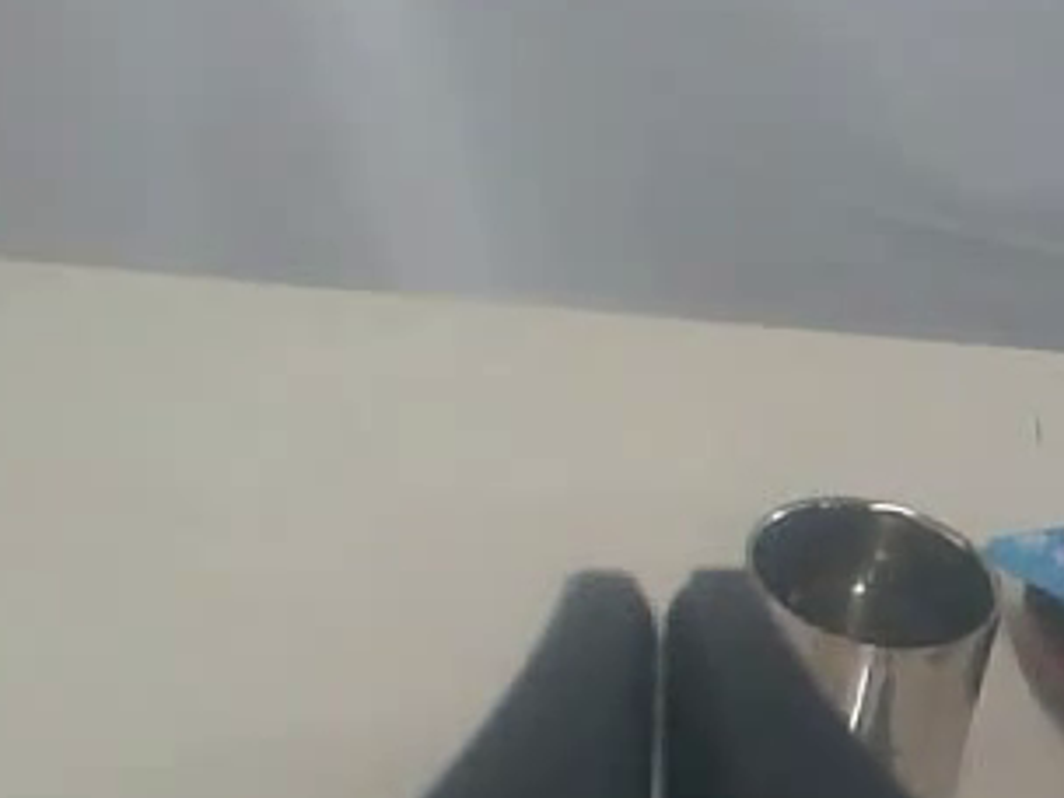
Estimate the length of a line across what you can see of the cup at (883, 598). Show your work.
True size ≈ 7.3 cm
Edges: (810, 497), (972, 721)
Size in the image = √((972 − 810)² + (721 − 497)²) = 276 px
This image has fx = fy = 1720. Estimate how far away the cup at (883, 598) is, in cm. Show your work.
Depth = focal length × true size / size in the image = 1720 × 7.3 / 276 = 45.5 cm
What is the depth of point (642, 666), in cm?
9.9
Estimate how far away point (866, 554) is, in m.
0.48
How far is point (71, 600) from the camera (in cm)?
53.2
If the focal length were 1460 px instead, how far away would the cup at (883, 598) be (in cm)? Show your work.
Depth = focal length × true size / size in the image = 1460 × 7.3 / 276 = 38.6 cm
